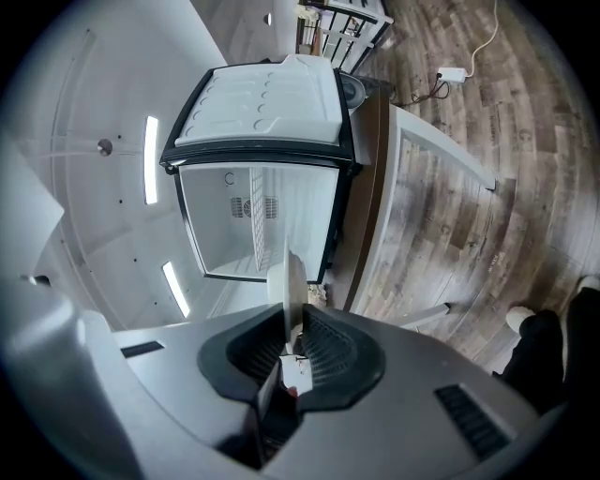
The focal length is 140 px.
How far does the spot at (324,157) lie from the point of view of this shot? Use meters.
0.271 meters
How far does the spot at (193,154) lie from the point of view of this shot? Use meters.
0.241 meters
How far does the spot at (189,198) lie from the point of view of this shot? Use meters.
0.348 meters
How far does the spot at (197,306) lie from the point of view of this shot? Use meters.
3.317 meters
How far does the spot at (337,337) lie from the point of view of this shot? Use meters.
0.068 meters
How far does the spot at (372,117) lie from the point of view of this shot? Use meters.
0.231 meters
